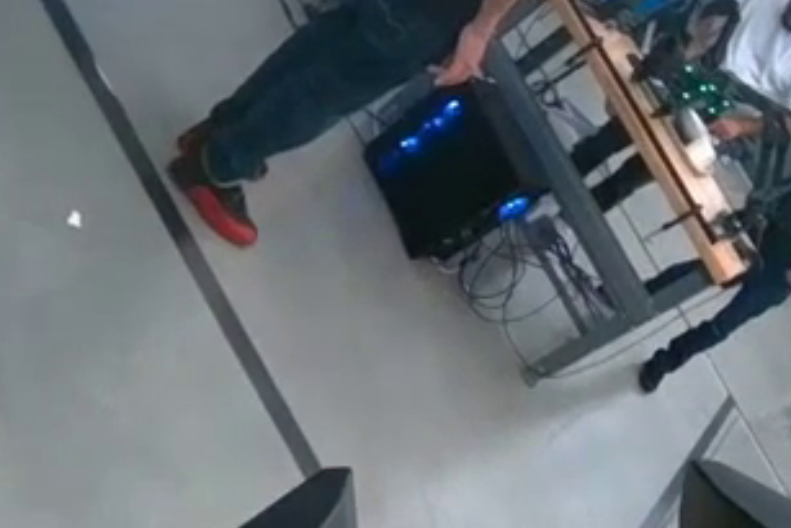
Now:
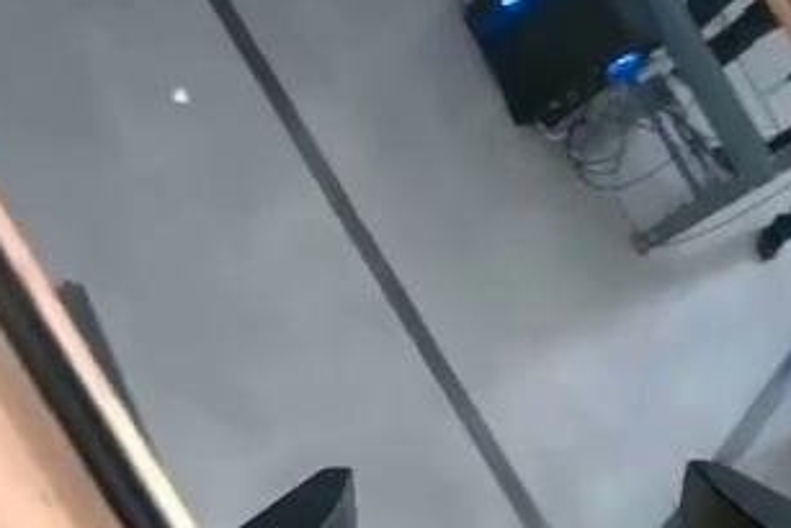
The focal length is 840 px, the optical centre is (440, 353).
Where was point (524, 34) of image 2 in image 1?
[420, 175]
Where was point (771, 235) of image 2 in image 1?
[652, 369]
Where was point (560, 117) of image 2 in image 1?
[453, 252]
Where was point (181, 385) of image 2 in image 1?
[53, 514]
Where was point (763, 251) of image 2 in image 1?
[645, 383]
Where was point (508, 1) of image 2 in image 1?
[406, 143]
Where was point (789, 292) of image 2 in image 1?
[670, 422]
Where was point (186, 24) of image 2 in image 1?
[86, 148]
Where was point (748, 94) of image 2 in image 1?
[628, 238]
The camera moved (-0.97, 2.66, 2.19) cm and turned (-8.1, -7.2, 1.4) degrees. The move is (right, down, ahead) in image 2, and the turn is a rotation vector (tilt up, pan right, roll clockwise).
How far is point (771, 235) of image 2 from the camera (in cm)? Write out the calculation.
Match in image 1: (652, 369)
Lens distortion: small
Without the rotation = (652, 369) rotated by (8.1, 7.2, -1.4) degrees = (770, 241)
Shift in y = 241 − 235 = 6 px, too small to triangulate
Depth by eye ≈ 374.2 cm
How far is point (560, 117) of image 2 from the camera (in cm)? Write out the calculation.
Match in image 1: (453, 252)
Lens distortion: small
Without the rotation = (453, 252) rotated by (8.1, 7.2, -1.4) degrees = (557, 125)
Shift in y = 125 − 117 = 8 px, too small to triangulate
Depth by eye ≈ 286.7 cm
